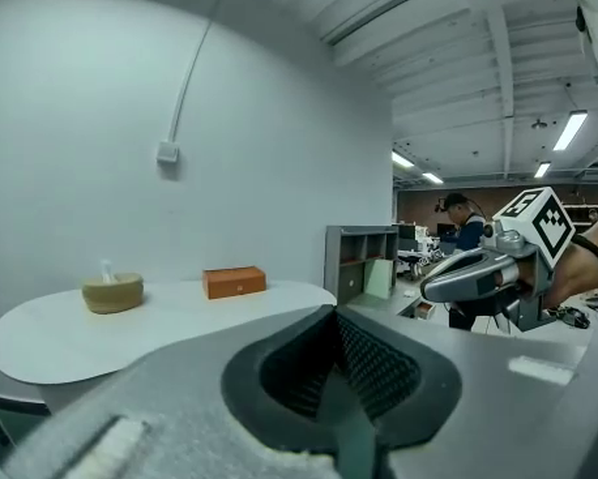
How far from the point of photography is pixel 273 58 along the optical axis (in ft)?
3.110

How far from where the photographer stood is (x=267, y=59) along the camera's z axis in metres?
0.930

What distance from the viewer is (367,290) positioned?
1707 millimetres

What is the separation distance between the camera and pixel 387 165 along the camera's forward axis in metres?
1.806

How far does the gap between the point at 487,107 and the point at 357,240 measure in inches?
94.90

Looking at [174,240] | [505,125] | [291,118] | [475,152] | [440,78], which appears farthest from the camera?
[475,152]

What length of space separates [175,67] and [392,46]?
1.673 meters

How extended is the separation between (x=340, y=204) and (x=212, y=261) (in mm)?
963

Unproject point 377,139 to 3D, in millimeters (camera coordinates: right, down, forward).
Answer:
(761, -985, 1664)

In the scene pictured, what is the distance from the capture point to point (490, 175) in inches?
138.51

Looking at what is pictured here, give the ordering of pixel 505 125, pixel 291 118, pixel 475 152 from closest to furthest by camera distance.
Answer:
1. pixel 291 118
2. pixel 505 125
3. pixel 475 152

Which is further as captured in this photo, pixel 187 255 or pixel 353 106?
pixel 353 106

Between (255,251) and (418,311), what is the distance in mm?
1452

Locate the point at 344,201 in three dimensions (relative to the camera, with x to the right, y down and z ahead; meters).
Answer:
(0.347, -0.293, 1.474)

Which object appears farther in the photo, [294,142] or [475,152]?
[475,152]

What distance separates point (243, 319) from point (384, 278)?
1.311 meters

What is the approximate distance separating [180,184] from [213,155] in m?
0.210

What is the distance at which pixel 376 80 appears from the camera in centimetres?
157.1

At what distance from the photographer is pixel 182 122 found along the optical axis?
2.565 ft

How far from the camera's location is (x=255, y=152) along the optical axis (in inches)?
40.00

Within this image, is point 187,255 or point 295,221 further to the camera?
point 295,221

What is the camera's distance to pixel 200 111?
815 mm

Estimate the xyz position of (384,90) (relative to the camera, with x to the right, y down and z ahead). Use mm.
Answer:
(917, -1658, 1678)
